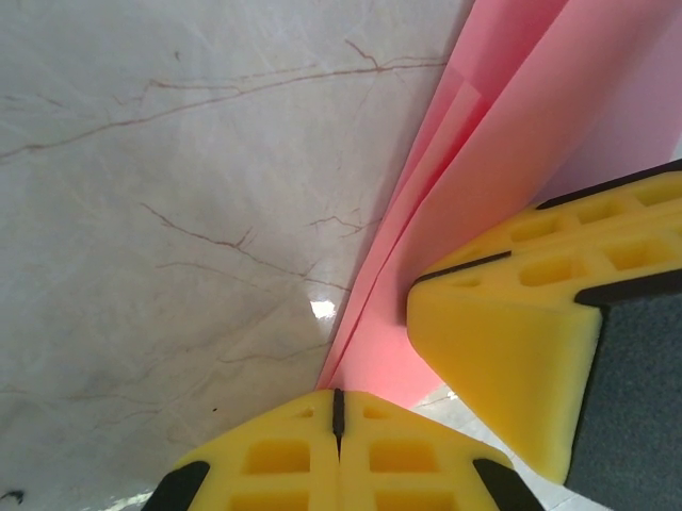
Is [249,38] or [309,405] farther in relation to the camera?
[309,405]

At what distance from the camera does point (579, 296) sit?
2.40 inches

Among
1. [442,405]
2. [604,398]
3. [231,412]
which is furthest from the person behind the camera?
[442,405]

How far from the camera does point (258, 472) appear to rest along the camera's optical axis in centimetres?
6.9

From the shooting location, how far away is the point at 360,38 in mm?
70

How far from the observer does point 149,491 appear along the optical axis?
7.8cm

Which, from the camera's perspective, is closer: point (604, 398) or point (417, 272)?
point (604, 398)

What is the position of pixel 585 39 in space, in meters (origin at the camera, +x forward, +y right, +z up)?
(0.093, 0.057, 0.049)

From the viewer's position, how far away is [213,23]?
0.193ft

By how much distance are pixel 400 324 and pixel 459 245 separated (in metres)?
0.02

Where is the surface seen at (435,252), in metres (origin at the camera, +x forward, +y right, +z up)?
(0.093, 0.022, 0.001)

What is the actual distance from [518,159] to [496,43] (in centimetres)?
2.6

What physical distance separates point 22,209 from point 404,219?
0.211ft

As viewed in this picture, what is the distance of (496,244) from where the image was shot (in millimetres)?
91

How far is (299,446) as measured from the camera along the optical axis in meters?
0.07

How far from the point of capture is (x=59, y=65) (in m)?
0.05
